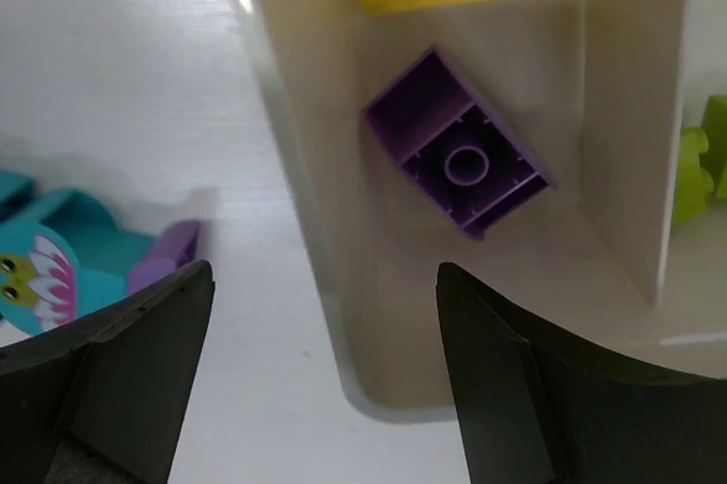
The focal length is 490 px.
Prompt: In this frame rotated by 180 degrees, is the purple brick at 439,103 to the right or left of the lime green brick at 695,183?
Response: right

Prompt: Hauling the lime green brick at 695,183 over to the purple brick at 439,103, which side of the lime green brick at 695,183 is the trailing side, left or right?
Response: right

